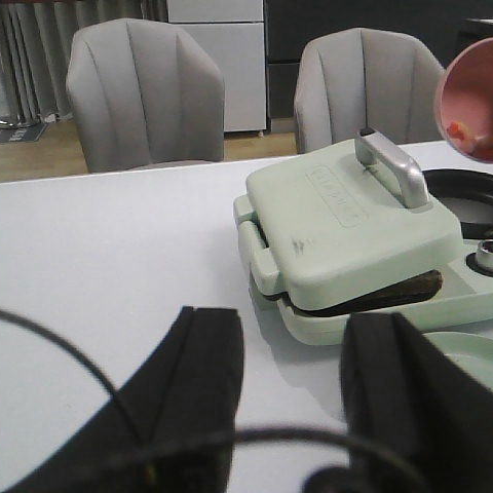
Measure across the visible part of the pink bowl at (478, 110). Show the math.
Real size ≈ 13.3 cm
Edge pixels: (489, 38), (492, 162)
Size in the image = √((492 - 489)² + (162 - 38)²) = 124 px
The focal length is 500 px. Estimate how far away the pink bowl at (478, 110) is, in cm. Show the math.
Distance from the camera = focal length · real size / size in the image = 500 · 13.3 / 124 = 53.6 cm
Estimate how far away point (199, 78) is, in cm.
165.7
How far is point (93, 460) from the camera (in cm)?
6.6
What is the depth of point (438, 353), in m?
0.09
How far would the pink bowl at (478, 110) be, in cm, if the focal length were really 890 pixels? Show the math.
Distance from the camera = focal length · real size / size in the image = 890 · 13.3 / 124 = 95.5 cm
